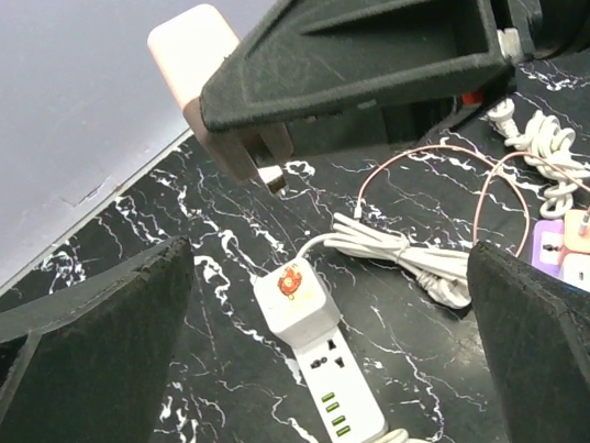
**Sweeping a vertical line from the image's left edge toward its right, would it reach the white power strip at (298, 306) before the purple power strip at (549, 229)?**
yes

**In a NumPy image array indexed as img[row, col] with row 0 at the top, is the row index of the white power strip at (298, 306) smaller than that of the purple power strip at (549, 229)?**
no

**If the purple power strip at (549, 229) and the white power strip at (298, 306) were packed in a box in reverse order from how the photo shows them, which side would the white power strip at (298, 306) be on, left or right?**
right

